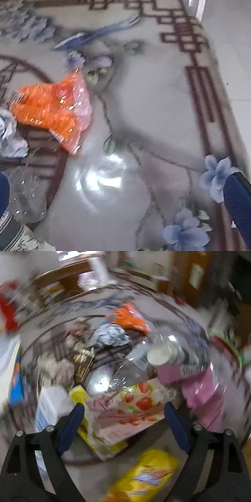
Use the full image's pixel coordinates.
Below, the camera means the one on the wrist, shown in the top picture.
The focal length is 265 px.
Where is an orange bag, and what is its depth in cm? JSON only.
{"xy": [58, 109], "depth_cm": 32.9}
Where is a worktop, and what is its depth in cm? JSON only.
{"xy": [137, 113], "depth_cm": 36.9}
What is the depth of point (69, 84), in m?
0.349
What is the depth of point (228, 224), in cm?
25.8
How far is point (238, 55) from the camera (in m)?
1.667
